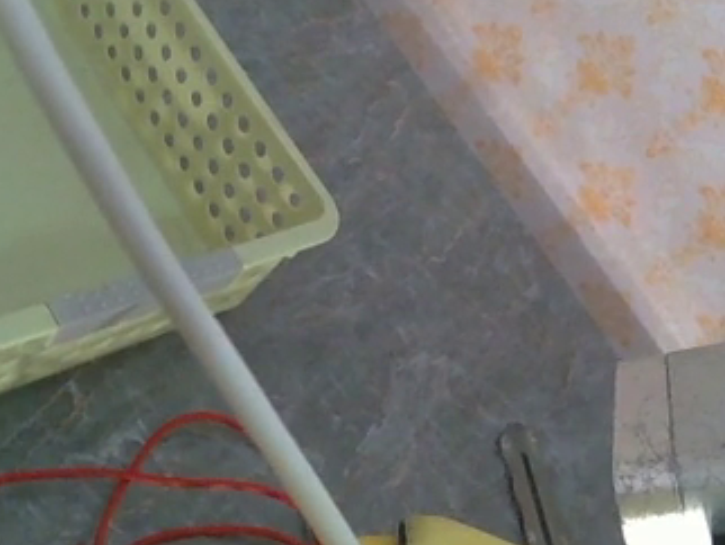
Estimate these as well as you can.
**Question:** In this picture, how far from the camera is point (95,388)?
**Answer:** 14.9 inches

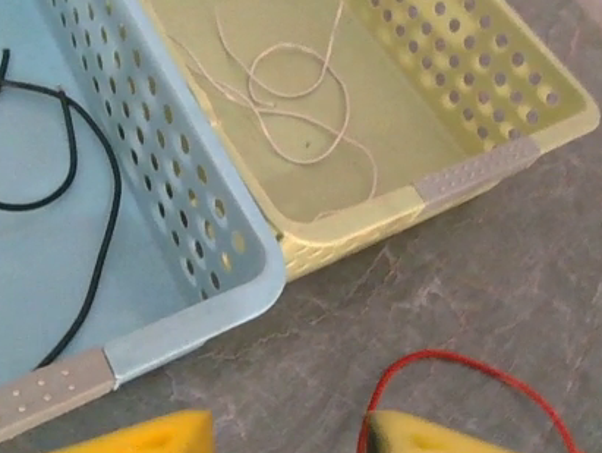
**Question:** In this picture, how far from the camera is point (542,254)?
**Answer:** 14.2 inches

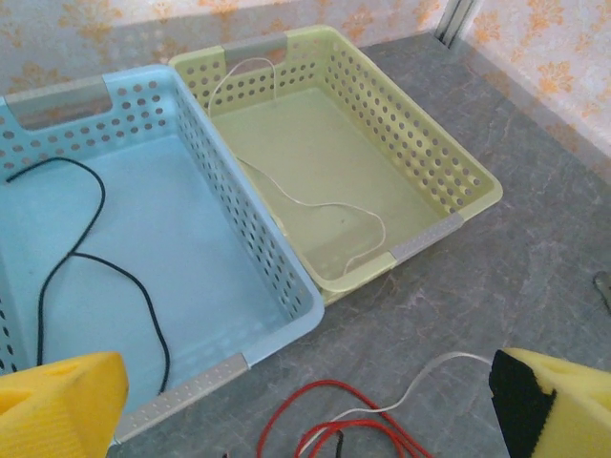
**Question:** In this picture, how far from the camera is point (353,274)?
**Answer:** 10.8 inches

